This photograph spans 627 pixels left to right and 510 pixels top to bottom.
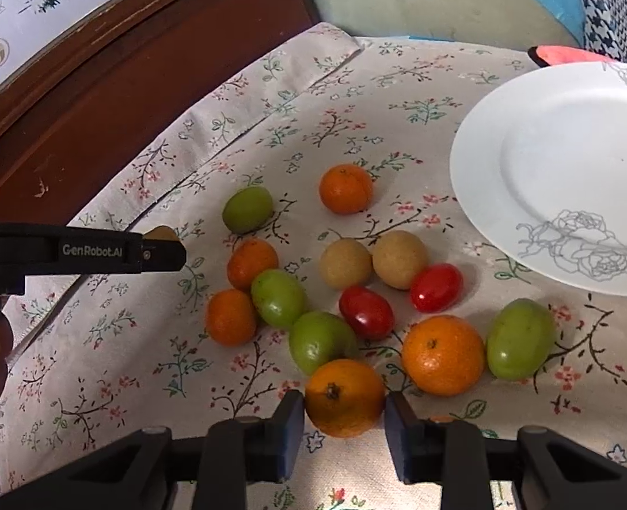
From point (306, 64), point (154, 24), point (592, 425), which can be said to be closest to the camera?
point (592, 425)

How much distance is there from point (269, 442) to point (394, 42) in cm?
44.5

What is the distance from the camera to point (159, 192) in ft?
1.23

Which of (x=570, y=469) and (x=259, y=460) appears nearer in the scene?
(x=570, y=469)

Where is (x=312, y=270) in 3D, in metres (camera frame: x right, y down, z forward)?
(0.000, 0.009, 0.243)

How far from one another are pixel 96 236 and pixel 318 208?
0.502 feet

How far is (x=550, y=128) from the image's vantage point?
0.24 metres

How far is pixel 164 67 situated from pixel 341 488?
1.290 ft

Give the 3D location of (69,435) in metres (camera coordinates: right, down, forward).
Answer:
(-0.162, 0.112, 0.230)

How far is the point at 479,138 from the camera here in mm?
255

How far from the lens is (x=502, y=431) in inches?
5.79

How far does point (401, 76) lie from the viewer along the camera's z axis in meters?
0.38

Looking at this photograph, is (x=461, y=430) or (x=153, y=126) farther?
(x=153, y=126)

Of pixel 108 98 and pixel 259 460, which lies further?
pixel 108 98

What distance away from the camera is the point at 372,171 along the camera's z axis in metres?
0.29

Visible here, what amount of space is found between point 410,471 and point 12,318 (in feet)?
1.22

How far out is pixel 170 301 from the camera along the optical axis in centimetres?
27.4

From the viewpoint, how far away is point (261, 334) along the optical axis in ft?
0.75

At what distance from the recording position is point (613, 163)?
204mm

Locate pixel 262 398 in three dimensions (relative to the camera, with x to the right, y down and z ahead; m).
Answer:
(-0.025, 0.069, 0.200)

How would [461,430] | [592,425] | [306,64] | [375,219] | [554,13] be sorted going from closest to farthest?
[461,430]
[592,425]
[375,219]
[554,13]
[306,64]

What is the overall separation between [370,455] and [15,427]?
0.917 ft

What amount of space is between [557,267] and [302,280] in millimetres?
135
